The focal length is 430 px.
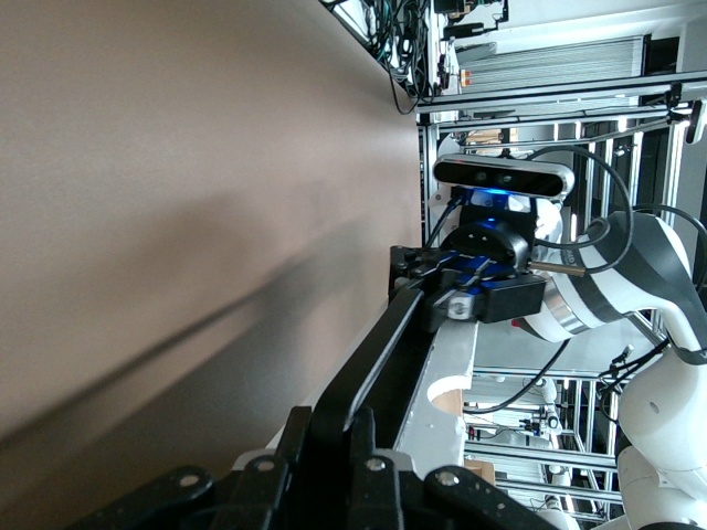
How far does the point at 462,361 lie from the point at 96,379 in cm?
19.9

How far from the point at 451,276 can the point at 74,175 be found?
234 mm

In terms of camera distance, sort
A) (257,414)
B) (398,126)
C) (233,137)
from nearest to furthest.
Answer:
(233,137)
(257,414)
(398,126)

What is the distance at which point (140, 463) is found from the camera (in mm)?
256

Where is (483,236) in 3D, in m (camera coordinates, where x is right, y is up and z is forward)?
(0.100, 0.026, 0.338)

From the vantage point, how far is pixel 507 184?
35.3 cm

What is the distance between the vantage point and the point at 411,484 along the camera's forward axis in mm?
116

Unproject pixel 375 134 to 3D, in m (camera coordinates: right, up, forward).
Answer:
(0.035, 0.263, 0.829)

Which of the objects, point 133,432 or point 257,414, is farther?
point 257,414

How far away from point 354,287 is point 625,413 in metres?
0.400

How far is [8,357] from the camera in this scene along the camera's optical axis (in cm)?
18.4

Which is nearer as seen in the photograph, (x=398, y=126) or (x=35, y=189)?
(x=35, y=189)

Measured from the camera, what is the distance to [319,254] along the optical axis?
0.544 metres

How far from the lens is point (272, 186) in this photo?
16.50 inches

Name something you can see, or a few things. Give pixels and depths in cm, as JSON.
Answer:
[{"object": "handle", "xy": [381, 353], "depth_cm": 18.1}]

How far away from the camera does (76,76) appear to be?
0.703 feet

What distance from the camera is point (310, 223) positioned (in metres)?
0.515

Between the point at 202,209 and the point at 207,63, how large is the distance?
0.109 metres
